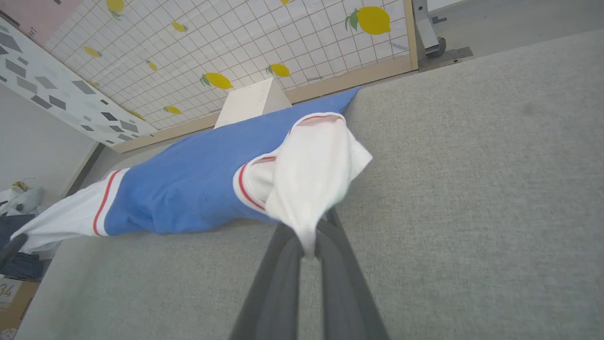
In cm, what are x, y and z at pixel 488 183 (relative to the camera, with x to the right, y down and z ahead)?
(13.7, 1.1, 16.8)

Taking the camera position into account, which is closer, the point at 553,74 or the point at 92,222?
the point at 553,74

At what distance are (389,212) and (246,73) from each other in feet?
2.69

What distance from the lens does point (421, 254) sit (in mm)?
163

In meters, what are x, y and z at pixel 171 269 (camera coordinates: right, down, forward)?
(-0.145, 0.111, 0.254)

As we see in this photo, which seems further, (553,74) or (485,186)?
(553,74)

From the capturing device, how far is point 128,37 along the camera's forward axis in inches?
30.60

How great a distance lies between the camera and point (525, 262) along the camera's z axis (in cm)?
13.6

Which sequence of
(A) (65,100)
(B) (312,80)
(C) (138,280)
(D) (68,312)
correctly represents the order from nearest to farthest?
(C) (138,280), (D) (68,312), (B) (312,80), (A) (65,100)

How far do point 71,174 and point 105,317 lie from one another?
6.433ft

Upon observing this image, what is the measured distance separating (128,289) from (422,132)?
14.50 inches

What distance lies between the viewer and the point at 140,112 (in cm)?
112.9

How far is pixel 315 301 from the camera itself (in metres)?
0.17

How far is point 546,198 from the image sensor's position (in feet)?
0.48

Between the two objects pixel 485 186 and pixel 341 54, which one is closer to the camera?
pixel 485 186

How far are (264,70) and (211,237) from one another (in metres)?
0.72

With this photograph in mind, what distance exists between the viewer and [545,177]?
0.15m

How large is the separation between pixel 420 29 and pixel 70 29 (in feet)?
3.93

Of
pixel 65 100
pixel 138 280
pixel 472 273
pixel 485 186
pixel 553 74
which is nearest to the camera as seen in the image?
pixel 472 273

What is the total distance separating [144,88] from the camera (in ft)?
3.23

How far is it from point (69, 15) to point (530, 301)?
48.83 inches

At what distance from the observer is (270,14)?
0.67 m

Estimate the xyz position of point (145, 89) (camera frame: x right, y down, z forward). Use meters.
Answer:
(-0.686, -0.346, 0.993)
